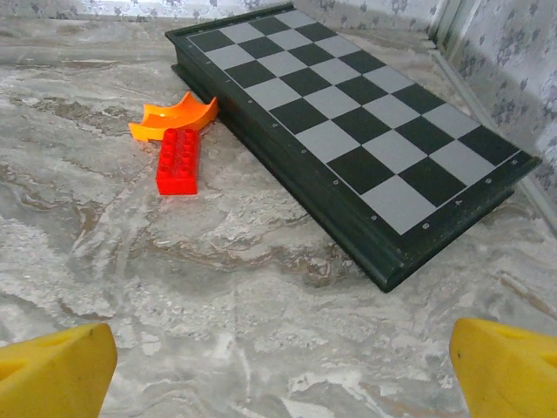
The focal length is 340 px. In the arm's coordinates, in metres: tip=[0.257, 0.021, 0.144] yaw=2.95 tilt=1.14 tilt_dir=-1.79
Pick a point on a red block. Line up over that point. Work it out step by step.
Red block: pixel (178, 158)
Spot straight below the gripper: (271, 417)
Gap right in the picture ≈ -0.081 m
Gap up in the picture ≈ 0.189 m
Picture right, in the arm's axes = (cos(yaw), sin(yaw)) = (cos(2.95), sin(2.95)) = (-0.982, 0.190)
Picture up, in the arm's axes = (-sin(yaw), cos(yaw)) = (-0.190, -0.982)
Move = gap right · picture right + gap up · picture up = -0.081 · (-0.982, 0.190) + 0.189 · (-0.190, -0.982) = (0.044, -0.201) m
Target = tip + move = (0.257, 0.021) + (0.044, -0.201) = (0.301, -0.180) m
Distance to move = √(0.044² + (-0.201)²) = 0.206 m
Already lined up (within 0.02 m)? 0.206 ≥ 0.02, so no
